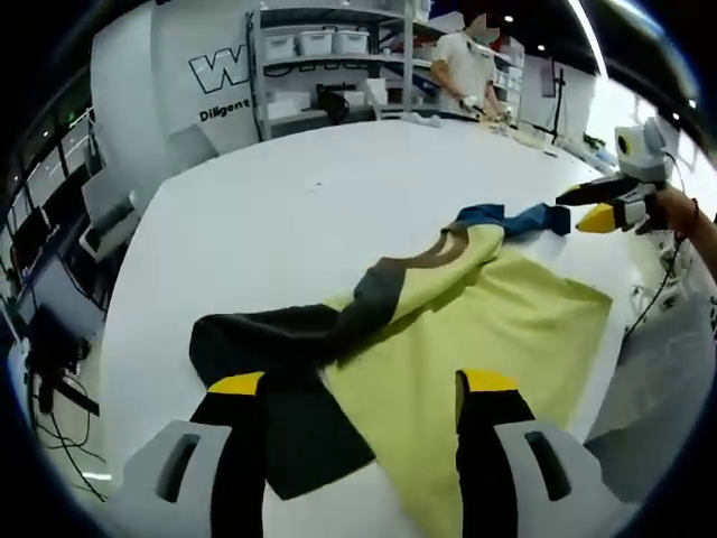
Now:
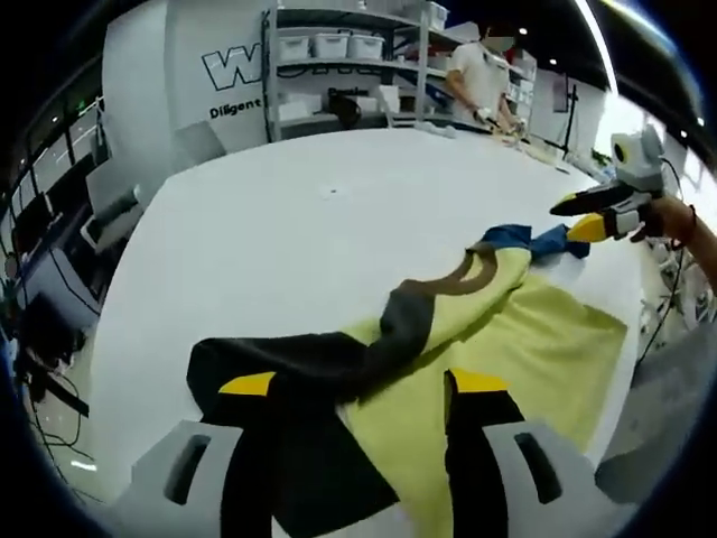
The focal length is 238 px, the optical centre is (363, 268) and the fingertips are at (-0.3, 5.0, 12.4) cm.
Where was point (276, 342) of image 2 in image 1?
[265, 315]
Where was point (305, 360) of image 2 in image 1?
[290, 328]
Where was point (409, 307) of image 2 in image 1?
[383, 281]
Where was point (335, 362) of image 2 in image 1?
[316, 330]
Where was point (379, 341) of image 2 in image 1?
[351, 308]
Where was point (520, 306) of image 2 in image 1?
[493, 279]
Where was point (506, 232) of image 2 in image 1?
[481, 211]
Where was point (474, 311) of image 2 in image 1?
[443, 281]
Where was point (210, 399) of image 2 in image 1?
[209, 370]
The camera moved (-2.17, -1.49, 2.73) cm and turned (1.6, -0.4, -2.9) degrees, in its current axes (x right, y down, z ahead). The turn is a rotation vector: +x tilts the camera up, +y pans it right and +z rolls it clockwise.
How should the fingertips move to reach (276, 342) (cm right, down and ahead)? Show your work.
Match in image 1: (265, 315)
Lens distortion: too large to triangulate
Estimated depth ≈ 17.7 cm
Right of the camera ≈ -7.0 cm
Down from the camera ≈ 6.0 cm
Offset = (right, down, depth) − fingertips = (-7.0, 6.0, 17.7) − (-0.3, 5.0, 12.4) = (-6.7, 1.0, 5.3) cm
If I closed now, would that point be between the fingertips? no
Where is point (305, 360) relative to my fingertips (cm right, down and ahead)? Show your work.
Match in image 1: (290, 328)
Lens distortion: too large to triangulate
Estimated depth ≈ 16.5 cm
Right of the camera ≈ -4.3 cm
Down from the camera ≈ 6.9 cm
Offset = (right, down, depth) − fingertips = (-4.3, 6.9, 16.5) − (-0.3, 5.0, 12.4) = (-4.0, 1.9, 4.1) cm
If I closed now, would that point be between the fingertips? no
